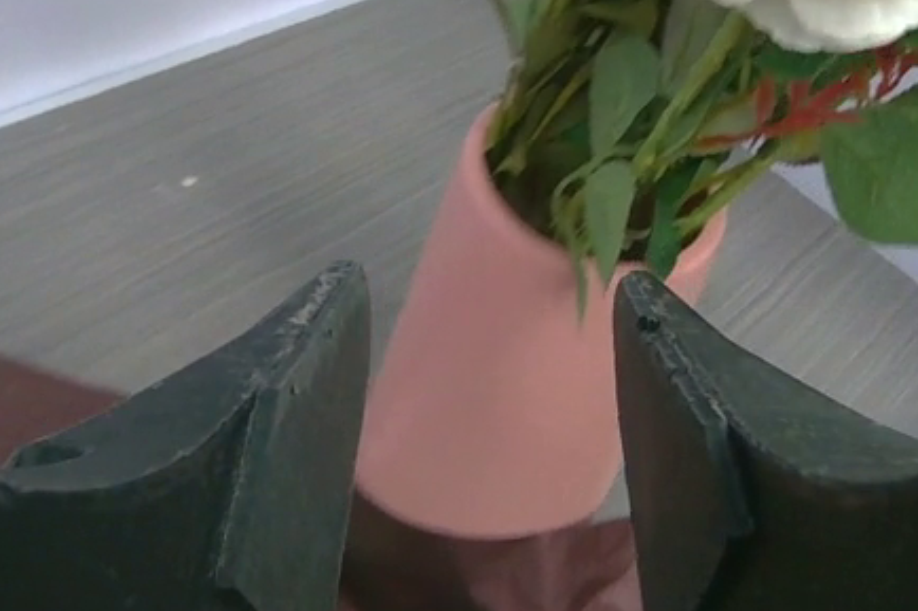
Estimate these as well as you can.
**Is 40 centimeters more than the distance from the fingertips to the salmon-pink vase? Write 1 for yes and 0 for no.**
1

